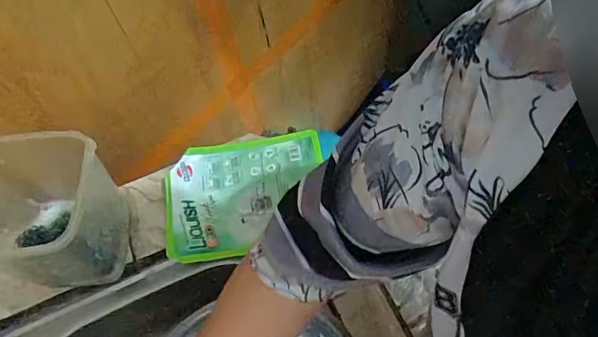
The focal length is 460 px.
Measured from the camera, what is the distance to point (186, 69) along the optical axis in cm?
80.0

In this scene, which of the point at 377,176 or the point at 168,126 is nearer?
the point at 377,176

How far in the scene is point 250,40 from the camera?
2.721 ft

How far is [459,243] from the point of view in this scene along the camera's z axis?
27.3 cm

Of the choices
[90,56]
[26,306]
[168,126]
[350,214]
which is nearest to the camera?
[350,214]

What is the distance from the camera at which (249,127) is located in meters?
1.093

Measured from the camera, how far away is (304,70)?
3.504ft

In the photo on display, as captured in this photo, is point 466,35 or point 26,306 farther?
point 26,306

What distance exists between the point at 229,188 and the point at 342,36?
616 millimetres

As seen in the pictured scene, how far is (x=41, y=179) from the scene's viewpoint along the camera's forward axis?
52.2 centimetres

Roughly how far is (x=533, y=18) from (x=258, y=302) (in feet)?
0.907

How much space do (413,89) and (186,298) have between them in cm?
43.7

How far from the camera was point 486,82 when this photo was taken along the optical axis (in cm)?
22.2

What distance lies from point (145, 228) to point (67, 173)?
113 millimetres

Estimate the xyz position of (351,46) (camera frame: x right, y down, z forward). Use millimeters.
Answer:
(131, -303, 1139)

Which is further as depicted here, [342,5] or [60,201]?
[342,5]

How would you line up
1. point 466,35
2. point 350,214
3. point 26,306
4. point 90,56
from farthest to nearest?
point 90,56
point 26,306
point 350,214
point 466,35

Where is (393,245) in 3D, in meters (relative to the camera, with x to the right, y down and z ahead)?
(0.067, 0.055, 0.326)

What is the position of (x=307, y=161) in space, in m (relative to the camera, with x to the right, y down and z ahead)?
(0.011, -0.009, 0.590)

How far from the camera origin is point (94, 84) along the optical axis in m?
0.745

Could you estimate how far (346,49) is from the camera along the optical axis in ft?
3.723

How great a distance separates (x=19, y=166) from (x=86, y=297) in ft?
0.566

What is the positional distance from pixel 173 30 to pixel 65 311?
0.408 meters
